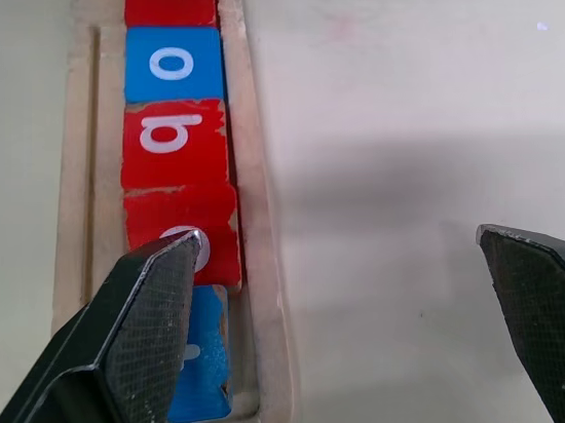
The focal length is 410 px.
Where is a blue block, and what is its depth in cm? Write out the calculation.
Location: (185, 58)
Edges: (125, 66), (221, 61)
Span in pixels = √((221 − 125)² + (66 − 61)²) = 96 px
Actual span ≈ 2.9 cm
Depth = focal length × actual span / span in pixels = 410 × 2.9 / 96 = 12.4 cm
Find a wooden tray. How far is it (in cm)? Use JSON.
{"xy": [91, 241], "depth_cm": 11.0}
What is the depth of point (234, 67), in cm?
13.6
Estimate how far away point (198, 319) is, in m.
0.10
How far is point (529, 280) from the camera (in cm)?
8.1
